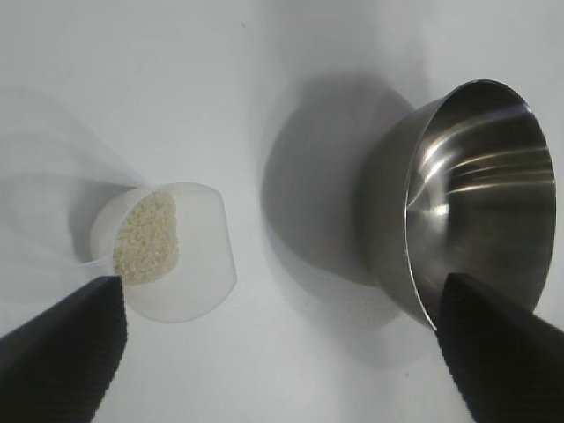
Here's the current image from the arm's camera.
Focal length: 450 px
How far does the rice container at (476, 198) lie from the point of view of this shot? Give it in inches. Close to 17.8in.
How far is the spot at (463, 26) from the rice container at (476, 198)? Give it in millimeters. Looks like 201mm.
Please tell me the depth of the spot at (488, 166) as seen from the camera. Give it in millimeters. About 439mm.
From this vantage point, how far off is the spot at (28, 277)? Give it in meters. About 0.272m.
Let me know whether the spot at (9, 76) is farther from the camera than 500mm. no
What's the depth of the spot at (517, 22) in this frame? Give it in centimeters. Approximately 58.0cm.
